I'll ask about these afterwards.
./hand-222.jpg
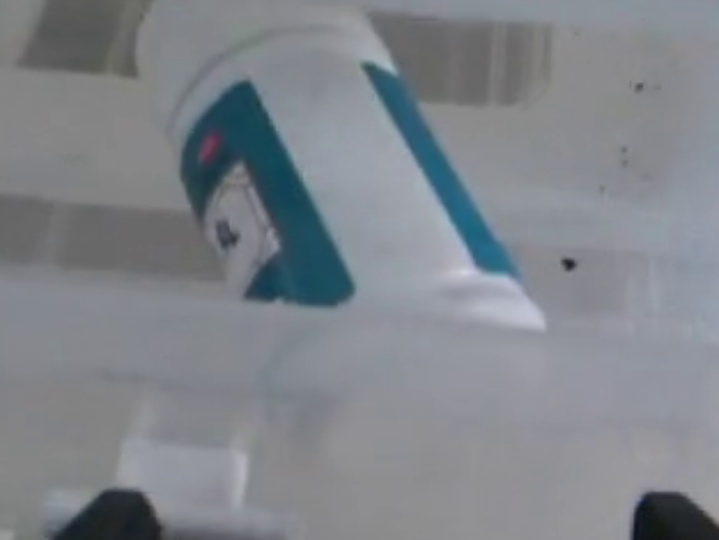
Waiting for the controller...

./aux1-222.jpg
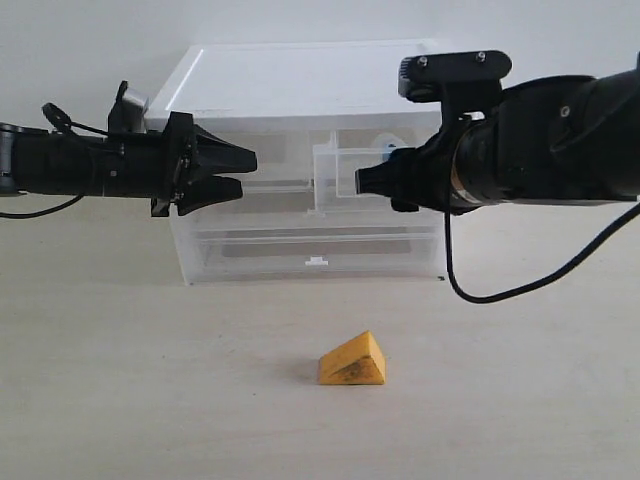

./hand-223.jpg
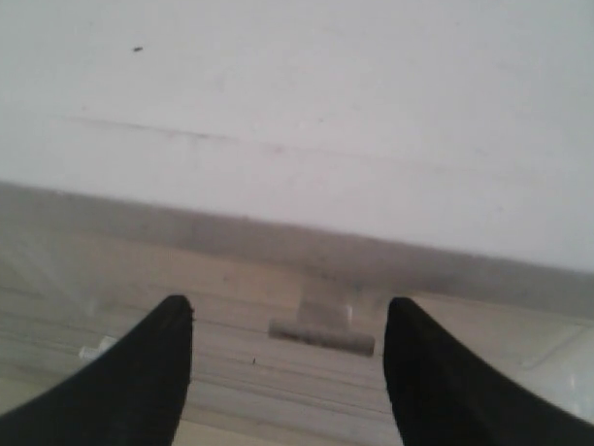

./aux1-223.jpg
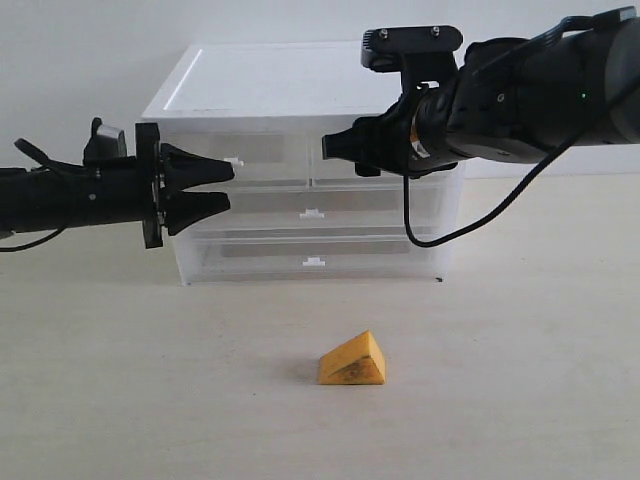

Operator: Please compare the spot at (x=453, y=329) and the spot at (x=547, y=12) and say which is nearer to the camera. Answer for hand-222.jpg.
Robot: The spot at (x=547, y=12).
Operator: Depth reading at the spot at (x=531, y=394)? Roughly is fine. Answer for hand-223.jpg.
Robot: 8 cm.
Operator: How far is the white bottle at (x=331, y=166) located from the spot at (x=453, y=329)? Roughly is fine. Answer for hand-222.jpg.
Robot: 4 cm.
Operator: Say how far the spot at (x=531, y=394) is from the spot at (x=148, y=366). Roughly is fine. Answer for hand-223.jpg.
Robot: 6 cm.
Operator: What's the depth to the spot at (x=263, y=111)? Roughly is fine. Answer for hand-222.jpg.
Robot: 18 cm.
